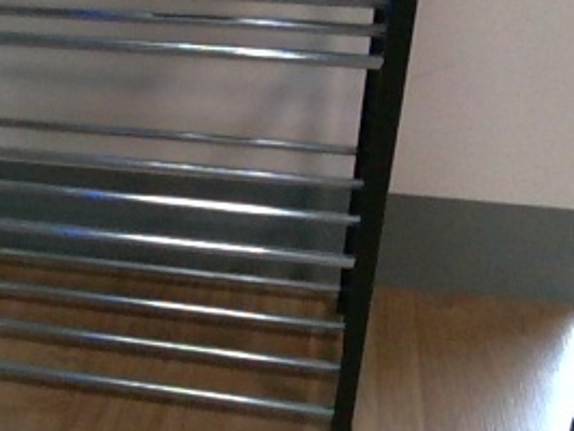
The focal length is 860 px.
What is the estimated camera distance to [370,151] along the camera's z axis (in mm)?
634

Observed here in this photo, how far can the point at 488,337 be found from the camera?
933mm

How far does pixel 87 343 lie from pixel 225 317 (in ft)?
0.485

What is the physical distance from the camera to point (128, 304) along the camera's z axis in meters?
0.901

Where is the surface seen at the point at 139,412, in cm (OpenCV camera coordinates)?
(-14.1, 18.8, 80.8)

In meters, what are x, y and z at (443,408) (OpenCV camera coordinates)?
(0.144, 0.182, 0.843)

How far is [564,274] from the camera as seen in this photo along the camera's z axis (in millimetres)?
960

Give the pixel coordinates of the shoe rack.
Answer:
[104, 44]

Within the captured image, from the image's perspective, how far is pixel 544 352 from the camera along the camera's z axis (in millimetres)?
920

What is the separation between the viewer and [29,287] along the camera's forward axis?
91.4cm

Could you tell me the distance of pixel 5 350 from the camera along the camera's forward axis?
85.8 centimetres

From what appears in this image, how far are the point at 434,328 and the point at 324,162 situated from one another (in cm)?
20.9

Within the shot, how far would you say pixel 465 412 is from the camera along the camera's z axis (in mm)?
840
